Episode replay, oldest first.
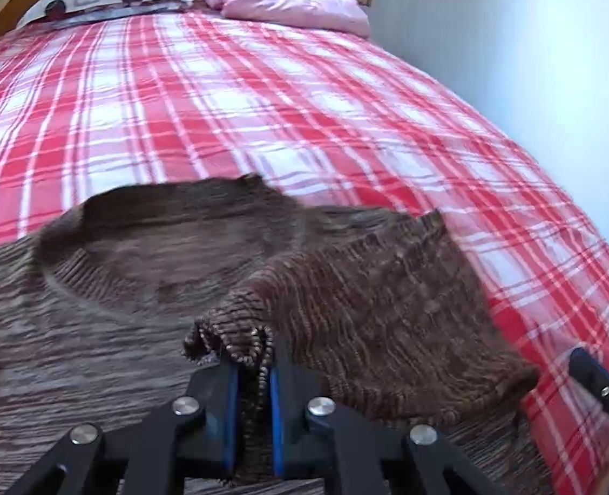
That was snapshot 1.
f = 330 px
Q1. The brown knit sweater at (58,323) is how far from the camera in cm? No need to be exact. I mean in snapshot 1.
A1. 15

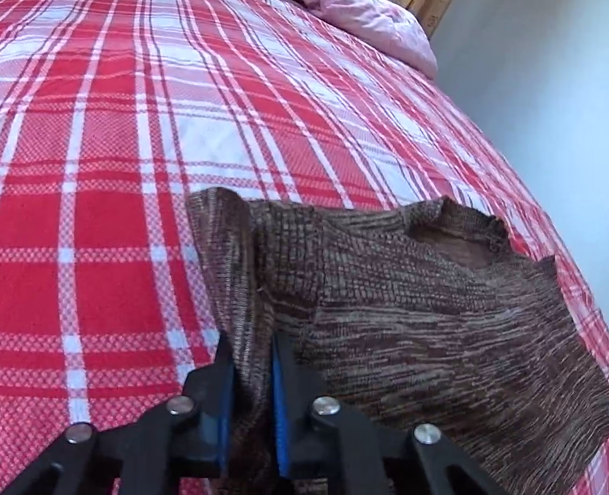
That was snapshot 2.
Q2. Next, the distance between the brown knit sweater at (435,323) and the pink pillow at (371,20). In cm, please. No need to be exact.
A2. 118

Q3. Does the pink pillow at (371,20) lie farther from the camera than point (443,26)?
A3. nope

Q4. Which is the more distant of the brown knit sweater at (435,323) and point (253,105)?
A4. point (253,105)

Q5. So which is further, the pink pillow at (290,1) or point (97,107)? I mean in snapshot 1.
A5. pink pillow at (290,1)

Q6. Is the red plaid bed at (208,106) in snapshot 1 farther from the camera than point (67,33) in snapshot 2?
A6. yep

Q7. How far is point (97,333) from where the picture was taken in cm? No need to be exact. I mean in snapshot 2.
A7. 10

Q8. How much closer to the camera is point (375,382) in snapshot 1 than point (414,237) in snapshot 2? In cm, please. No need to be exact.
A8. 4

